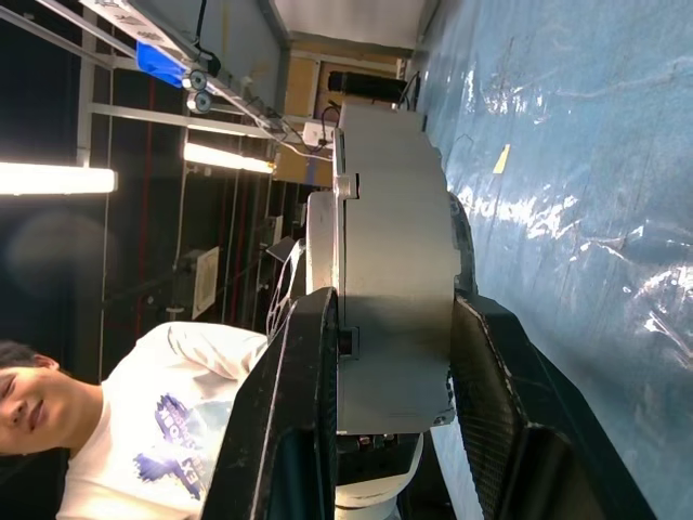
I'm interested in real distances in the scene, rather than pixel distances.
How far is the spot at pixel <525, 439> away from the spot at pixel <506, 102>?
Roughly 352 mm.
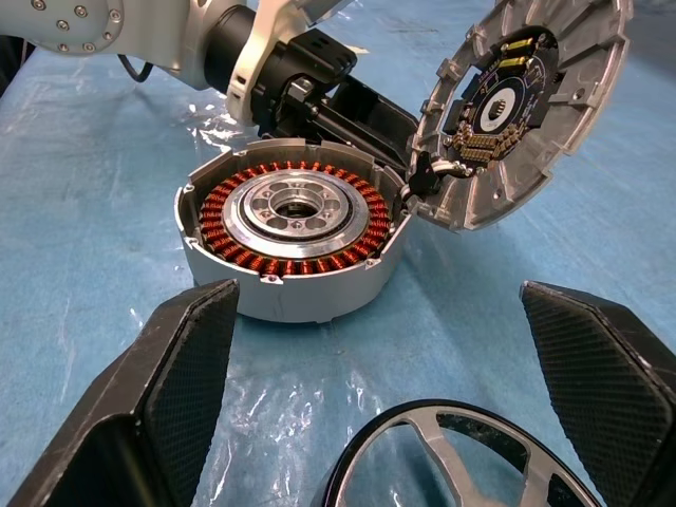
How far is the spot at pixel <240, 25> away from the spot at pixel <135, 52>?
Roughly 60 mm.
